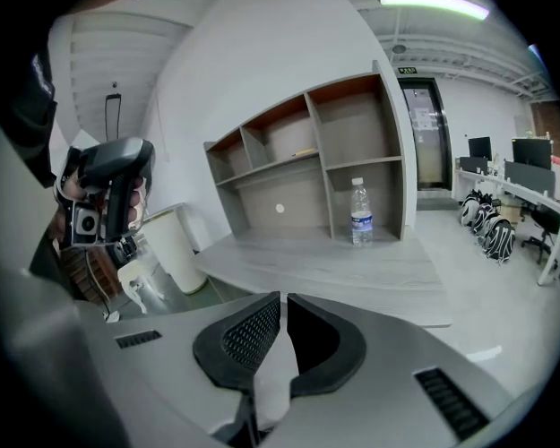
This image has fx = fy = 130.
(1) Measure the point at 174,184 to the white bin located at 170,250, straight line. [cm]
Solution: around 85.9 cm
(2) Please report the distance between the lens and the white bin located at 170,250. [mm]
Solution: around 879 mm
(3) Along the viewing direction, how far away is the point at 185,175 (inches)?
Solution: around 43.0 in
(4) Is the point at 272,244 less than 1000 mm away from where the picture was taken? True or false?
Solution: true
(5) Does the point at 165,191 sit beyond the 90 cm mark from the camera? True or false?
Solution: true
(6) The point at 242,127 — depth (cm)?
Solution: around 50.8 cm
